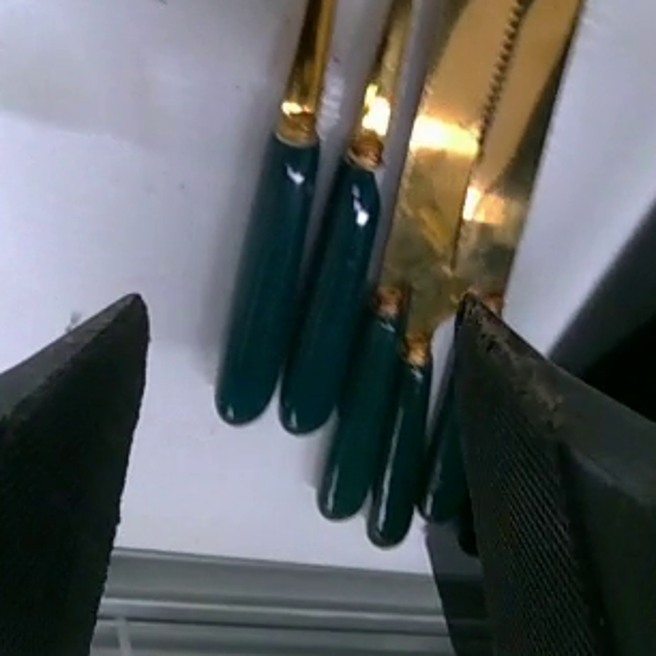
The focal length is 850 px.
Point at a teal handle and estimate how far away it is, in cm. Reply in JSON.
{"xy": [271, 260], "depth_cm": 18.0}
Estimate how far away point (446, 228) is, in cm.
19.0
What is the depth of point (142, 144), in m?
0.170
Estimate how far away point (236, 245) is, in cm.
18.9
